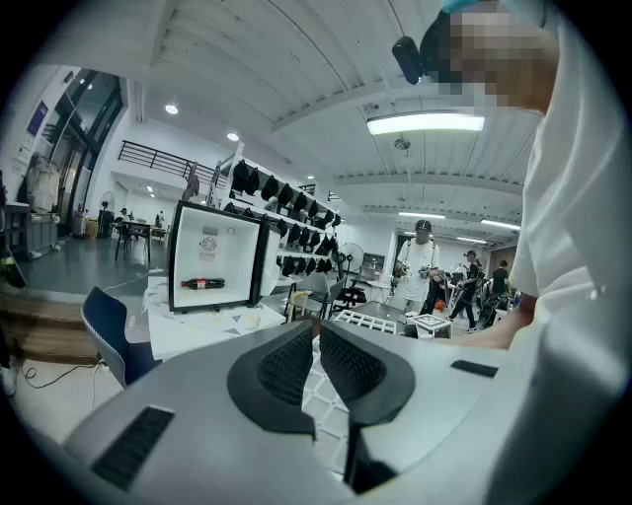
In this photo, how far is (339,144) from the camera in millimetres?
2121

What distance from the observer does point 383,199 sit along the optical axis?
3.887 m

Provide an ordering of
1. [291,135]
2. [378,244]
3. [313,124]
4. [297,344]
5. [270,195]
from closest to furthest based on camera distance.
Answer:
[297,344] → [270,195] → [313,124] → [291,135] → [378,244]

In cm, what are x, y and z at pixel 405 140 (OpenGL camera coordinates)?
(100.4, 125.1, -129.0)

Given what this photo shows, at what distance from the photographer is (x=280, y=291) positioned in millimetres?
2643

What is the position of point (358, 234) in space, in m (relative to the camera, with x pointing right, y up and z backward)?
(1.473, 0.603, -4.933)

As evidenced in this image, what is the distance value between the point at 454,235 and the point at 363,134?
477.0 cm

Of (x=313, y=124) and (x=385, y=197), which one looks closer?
(x=313, y=124)

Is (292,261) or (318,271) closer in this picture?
(292,261)

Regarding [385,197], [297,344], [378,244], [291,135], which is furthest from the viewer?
[378,244]

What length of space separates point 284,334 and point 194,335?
597mm

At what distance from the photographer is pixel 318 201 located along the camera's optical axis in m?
2.128

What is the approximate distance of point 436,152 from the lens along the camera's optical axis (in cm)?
161.9

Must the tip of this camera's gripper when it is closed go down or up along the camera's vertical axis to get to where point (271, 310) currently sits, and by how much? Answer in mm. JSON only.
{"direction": "down", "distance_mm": 274}

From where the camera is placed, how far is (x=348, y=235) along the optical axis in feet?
16.913

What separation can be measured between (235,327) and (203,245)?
47.1 cm

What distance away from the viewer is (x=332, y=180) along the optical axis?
3.257m

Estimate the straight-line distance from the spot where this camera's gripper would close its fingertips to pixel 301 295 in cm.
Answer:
140.0

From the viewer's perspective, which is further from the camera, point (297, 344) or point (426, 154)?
point (426, 154)

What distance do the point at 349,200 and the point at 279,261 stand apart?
3.080 m

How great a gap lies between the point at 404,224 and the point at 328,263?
3427 millimetres

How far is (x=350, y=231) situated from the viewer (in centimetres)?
511.5

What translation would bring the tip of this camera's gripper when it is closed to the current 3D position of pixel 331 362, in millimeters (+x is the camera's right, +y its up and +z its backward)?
(3, -25, 18)

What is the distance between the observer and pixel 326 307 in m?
1.925

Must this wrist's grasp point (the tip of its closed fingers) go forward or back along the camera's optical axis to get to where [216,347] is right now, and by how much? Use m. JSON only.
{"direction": "back", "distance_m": 0.046}

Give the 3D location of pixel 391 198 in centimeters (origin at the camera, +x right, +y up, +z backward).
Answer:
(207.9, 146.2, -370.4)

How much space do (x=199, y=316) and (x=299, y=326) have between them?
70.8 cm
